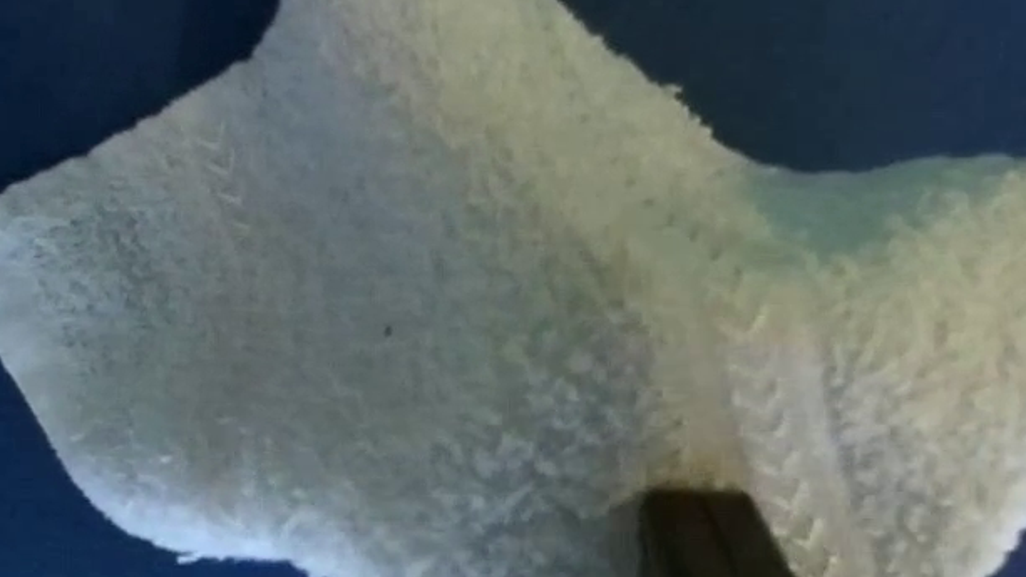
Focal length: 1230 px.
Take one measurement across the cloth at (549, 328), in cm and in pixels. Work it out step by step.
Physical span ≈ 16.8 cm
Endpoints: (114, 137), (1018, 534)
Apparent span = √((1018 − 114)² + (534 − 137)²) = 987 px
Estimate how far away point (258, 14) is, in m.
0.24
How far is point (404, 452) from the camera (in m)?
0.19
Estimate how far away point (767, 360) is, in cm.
16.4
